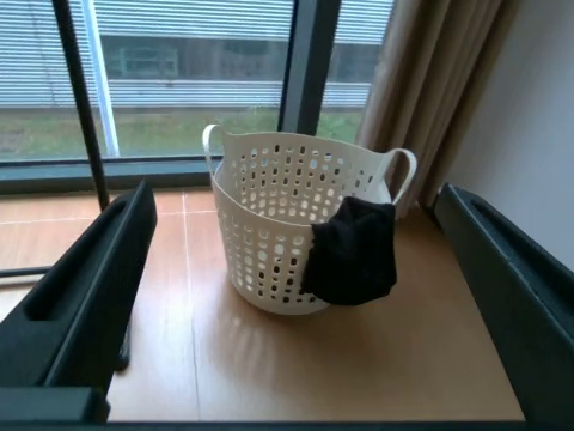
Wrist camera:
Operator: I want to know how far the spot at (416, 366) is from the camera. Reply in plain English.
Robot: The camera sees the spot at (416, 366) at a depth of 89 cm.
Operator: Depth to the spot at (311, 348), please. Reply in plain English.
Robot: The estimated depth of the spot at (311, 348) from the camera is 89 cm.
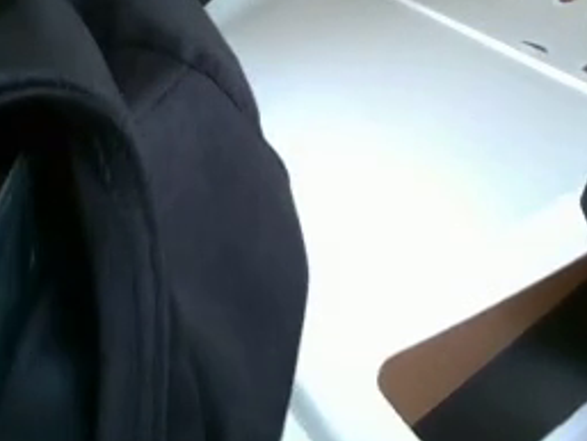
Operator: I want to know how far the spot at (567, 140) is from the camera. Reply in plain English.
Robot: The camera sees the spot at (567, 140) at a depth of 28 cm.
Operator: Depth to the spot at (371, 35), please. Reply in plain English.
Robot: The estimated depth of the spot at (371, 35) from the camera is 38 cm.
